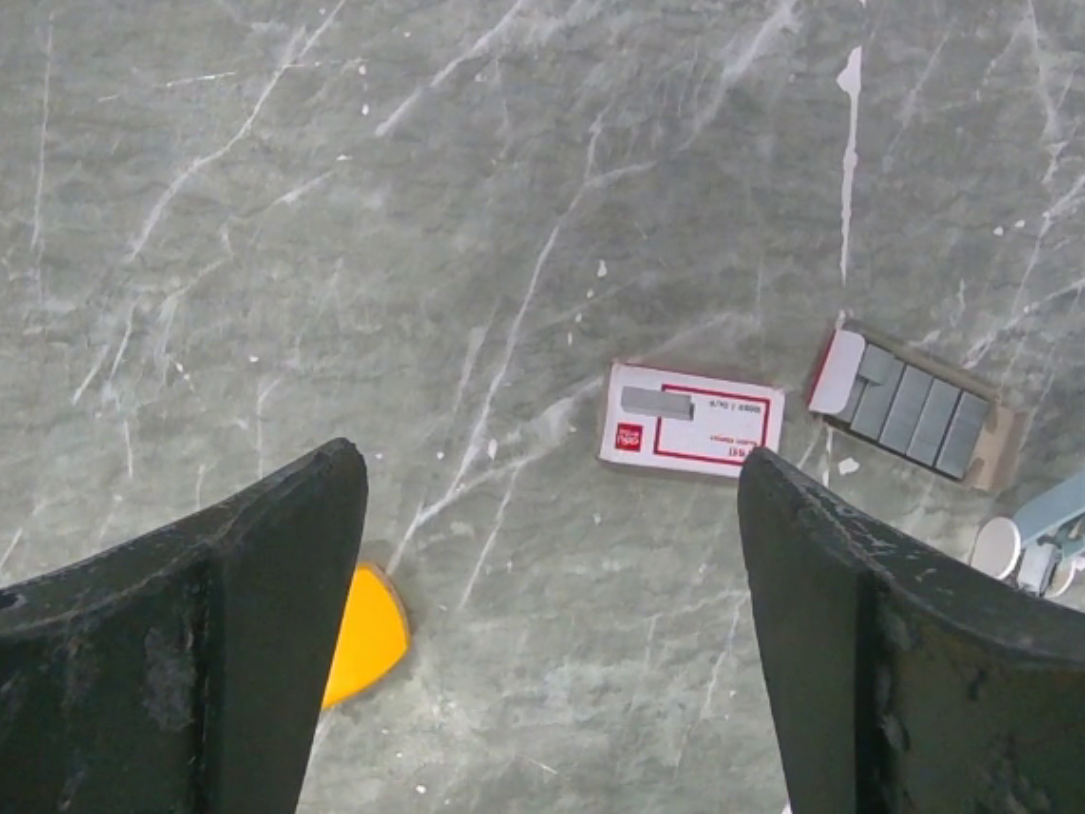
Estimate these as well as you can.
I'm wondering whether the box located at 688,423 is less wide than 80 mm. Yes.
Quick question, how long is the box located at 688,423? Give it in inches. About 2.6 in.
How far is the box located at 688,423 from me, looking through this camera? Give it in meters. About 0.313 m.
